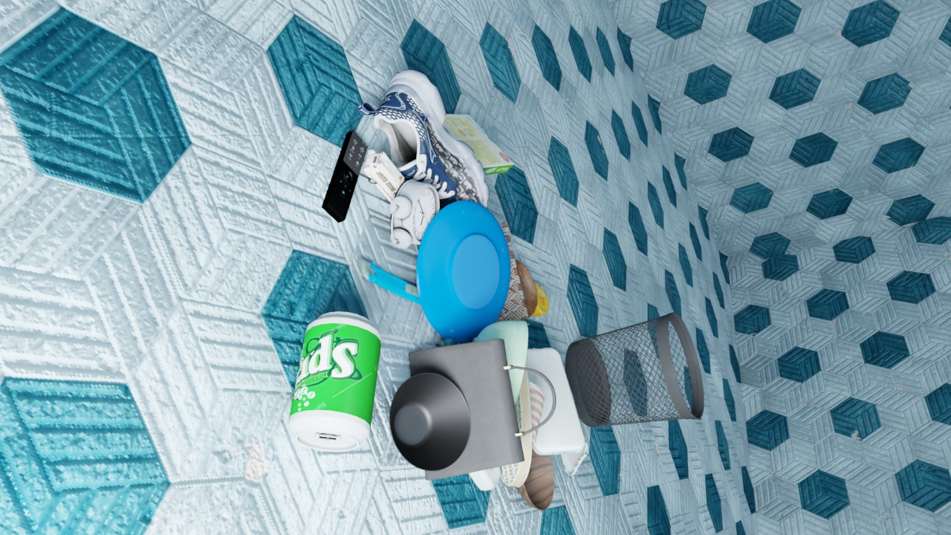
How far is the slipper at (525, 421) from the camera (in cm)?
109.3
